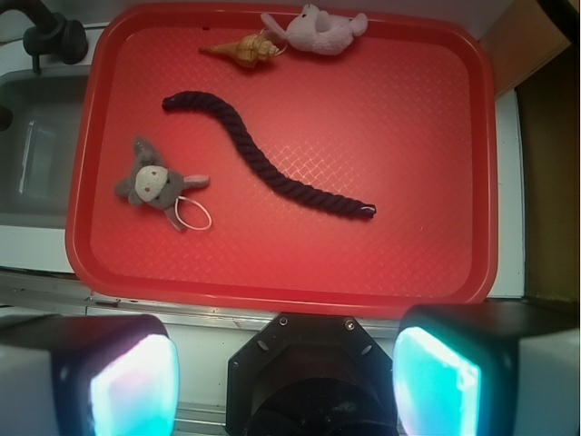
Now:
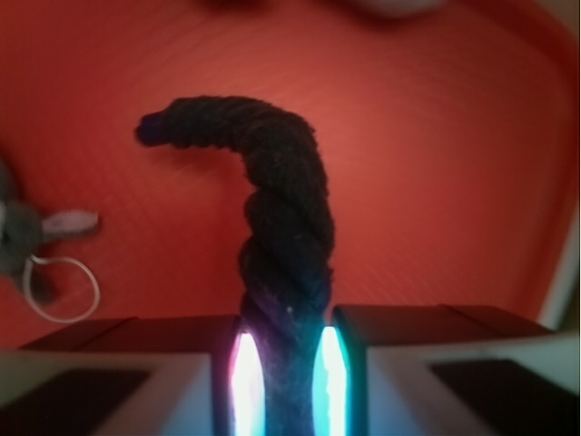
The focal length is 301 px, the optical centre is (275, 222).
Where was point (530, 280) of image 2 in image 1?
[477, 176]
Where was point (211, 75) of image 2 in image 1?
[253, 102]
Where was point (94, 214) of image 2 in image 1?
[207, 176]
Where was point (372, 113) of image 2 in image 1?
[337, 101]
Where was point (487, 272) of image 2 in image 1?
[441, 175]
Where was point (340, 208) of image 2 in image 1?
[332, 152]
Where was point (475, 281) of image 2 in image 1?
[433, 182]
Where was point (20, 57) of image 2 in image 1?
[162, 110]
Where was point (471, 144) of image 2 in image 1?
[400, 104]
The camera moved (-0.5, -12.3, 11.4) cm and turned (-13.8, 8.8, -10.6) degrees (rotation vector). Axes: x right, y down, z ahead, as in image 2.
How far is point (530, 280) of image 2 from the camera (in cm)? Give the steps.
Match in image 1: (477, 176)
Lens distortion: too large to triangulate
Depth ~ 18.9 cm
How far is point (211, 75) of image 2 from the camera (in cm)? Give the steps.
Match in image 1: (253, 102)
Lens distortion: small
With the camera's turn undone = (253, 102) rotated by (13.8, -8.8, 10.6) degrees = (233, -3)
Parallax in y = -3 - 75 = -78 px
Pixels from centre = -3 - 222 = -225 px
Depth = (focal length * move down - pixels from centre * move ahead) / parallax = (301 * (-12.3) - (-225) * 11.4) / (-78) = (-3702.3 - (-2565)) / (-78) = -1137.3 / (-78) = 14.6 cm
